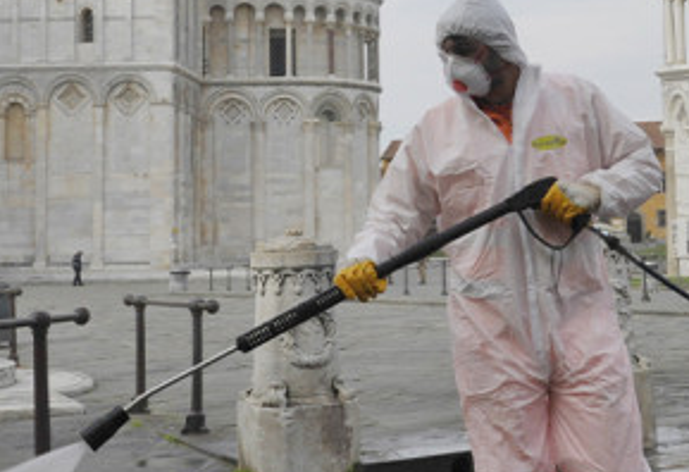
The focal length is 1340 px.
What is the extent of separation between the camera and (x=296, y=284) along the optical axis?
7227 mm

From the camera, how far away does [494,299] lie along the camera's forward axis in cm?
407

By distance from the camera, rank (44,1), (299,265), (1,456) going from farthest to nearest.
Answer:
(44,1) > (1,456) > (299,265)

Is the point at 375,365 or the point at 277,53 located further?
the point at 277,53

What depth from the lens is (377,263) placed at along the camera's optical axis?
426 cm

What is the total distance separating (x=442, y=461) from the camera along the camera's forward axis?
7.80 m

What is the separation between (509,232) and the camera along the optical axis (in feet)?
13.4

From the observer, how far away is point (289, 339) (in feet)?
23.2

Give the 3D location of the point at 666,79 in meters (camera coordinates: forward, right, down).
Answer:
(48.56, 11.88, -5.77)

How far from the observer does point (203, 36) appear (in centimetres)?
6424

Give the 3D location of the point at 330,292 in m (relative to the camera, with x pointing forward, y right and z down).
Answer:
(4.47, -0.04, 0.18)

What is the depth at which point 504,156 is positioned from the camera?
13.9 feet

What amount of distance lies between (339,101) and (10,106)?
597 inches

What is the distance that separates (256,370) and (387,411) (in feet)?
11.1

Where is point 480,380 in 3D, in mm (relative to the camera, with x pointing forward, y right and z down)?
(4060, 410, 435)

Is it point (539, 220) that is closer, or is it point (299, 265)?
point (539, 220)

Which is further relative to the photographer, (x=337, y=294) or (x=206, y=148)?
(x=206, y=148)

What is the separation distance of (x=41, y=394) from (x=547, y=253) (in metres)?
4.03

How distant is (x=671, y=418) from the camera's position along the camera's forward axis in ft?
31.9

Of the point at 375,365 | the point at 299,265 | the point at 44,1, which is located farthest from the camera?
the point at 44,1

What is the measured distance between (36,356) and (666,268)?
42.0m

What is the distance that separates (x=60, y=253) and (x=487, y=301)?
55.2 m

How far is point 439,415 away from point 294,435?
124 inches
